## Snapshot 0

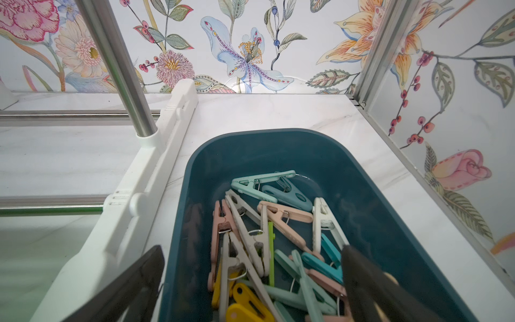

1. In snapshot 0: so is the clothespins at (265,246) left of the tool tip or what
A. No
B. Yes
A.
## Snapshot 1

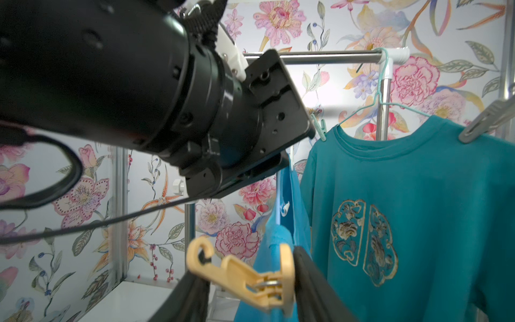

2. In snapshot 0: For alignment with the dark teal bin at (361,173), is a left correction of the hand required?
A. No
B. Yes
A.
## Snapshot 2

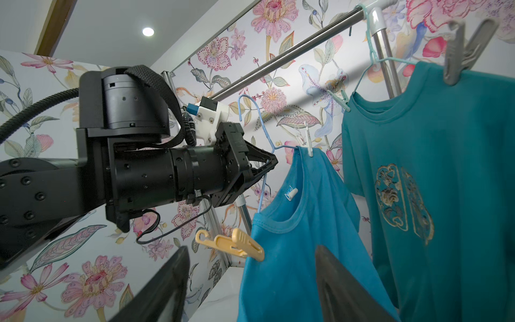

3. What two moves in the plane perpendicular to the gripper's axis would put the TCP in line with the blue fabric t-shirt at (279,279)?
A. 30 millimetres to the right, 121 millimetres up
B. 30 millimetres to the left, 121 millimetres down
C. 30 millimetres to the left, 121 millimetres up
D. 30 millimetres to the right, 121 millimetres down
D.
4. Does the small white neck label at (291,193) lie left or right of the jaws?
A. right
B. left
A.
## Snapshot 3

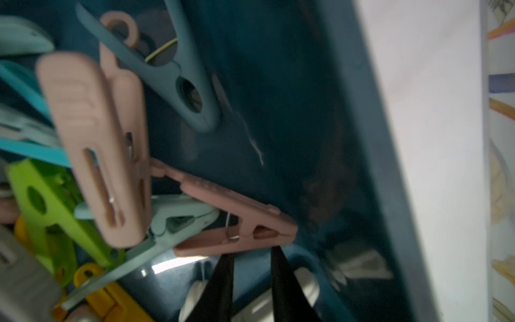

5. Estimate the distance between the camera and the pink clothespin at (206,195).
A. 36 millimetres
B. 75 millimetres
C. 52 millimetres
B.
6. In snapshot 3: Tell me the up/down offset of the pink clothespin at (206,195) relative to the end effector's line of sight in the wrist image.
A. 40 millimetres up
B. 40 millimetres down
A.
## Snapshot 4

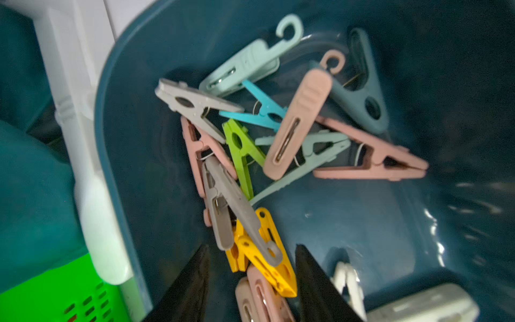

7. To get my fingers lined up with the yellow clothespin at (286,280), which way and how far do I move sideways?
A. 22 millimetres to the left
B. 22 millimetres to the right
B.
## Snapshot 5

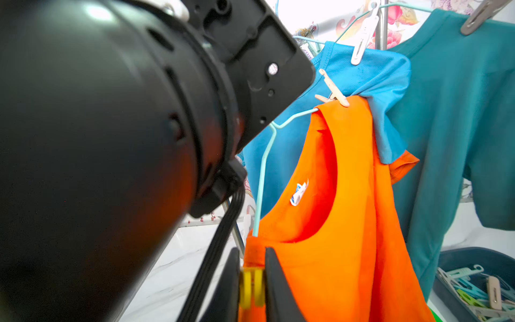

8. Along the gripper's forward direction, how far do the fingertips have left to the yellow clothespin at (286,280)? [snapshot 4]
6 millimetres
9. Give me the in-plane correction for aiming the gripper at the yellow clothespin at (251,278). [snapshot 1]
1 millimetre to the left, 1 millimetre down
